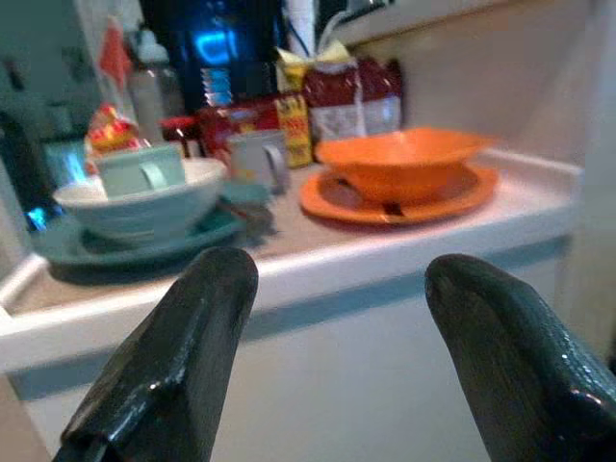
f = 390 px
1. Say the depth of point [166, 341].
6.2cm
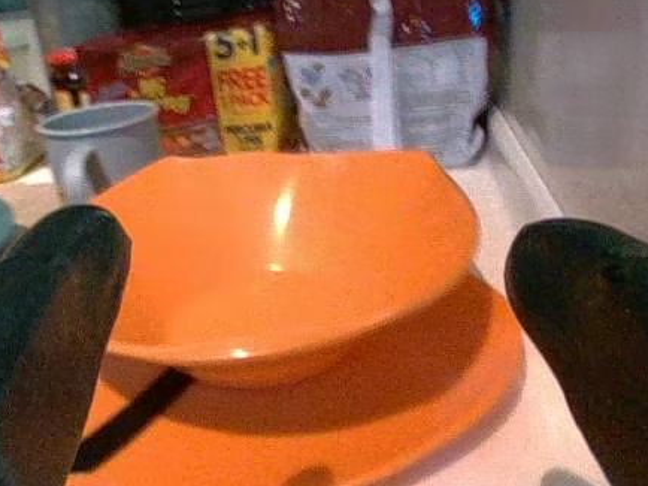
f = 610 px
2. Say the depth of point [72, 184].
34.2cm
